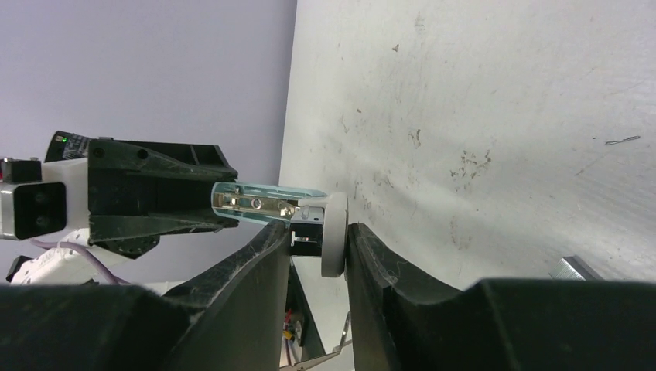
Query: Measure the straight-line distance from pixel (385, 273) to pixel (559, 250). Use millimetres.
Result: Around 134 millimetres.
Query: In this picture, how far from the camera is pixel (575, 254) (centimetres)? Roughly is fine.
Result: Roughly 16 centimetres.
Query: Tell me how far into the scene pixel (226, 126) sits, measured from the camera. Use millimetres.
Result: The camera is 782 millimetres from pixel (226, 126).
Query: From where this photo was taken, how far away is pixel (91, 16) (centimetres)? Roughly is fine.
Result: Estimated at 63 centimetres.
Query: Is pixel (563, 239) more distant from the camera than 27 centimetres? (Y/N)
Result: N.
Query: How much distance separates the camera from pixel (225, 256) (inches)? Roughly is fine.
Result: Pixel (225, 256) sits about 36 inches away.
